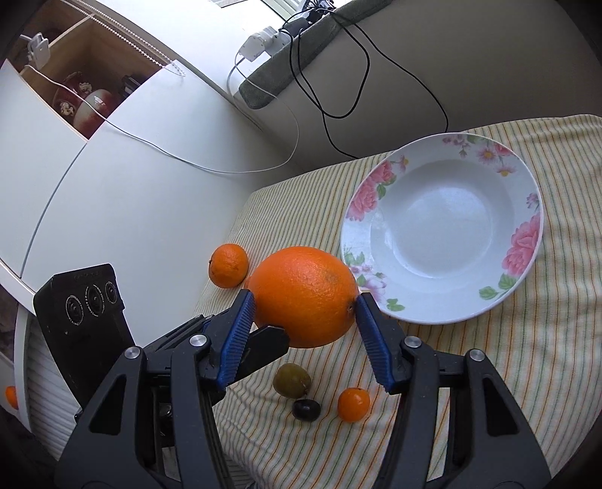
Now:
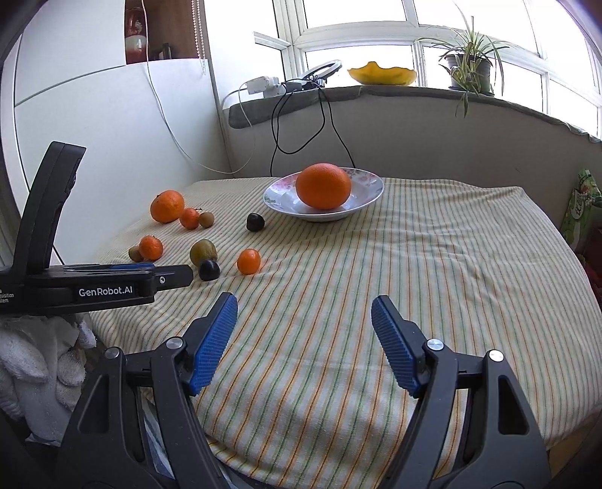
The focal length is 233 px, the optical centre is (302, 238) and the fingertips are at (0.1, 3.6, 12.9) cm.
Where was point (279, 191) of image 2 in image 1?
[362, 227]
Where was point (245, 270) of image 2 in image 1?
[351, 418]
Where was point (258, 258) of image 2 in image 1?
[366, 399]
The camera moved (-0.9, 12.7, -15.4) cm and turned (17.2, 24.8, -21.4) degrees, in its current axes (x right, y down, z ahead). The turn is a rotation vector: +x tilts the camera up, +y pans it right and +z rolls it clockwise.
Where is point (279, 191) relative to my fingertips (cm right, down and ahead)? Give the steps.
Same point in image 1: (362, 227)
Lens distortion: small
Without the rotation = (362, 227) rotated by (-17.2, -24.8, 21.4) degrees = (248, 302)
Disparity in y = 302 − 191 = 111 px
Pixels from centre = 302 − 238 = 64 px
Depth = (focal length × move down − pixels from centre × move ahead) / disparity = (233 × 12.7 − 64 × (-15.4)) / 111 = (2959.1 − (-985.6)) / 111 = 3944.7 / 111 = 35.5 cm
Right of the camera = (x − centre x) × depth / focal length = (279 − 302) × 35.5 / 233 = -3.5 cm
Down from the camera = (y − centre y) × depth / focal length = (191 − 238) × 35.5 / 233 = -7.2 cm
From the fingertips = (right, down, depth) − fingertips = (-3.5, -7.2, 35.5) − (0.1, 3.6, 12.9) = (-3.6, -10.8, 22.6) cm
Would the fingertips close on that exact spot? no
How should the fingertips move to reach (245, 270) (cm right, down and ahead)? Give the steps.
Same point in image 1: (351, 418)
Lens distortion: too large to triangulate
Depth by eye ≈ 23.0 cm
Right of the camera ≈ -5.8 cm
Down from the camera ≈ 3.3 cm
From the fingertips = (right, down, depth) − fingertips = (-5.8, 3.3, 23.0) − (0.1, 3.6, 12.9) = (-5.9, -0.3, 10.1) cm
Would the fingertips close on that exact spot? no
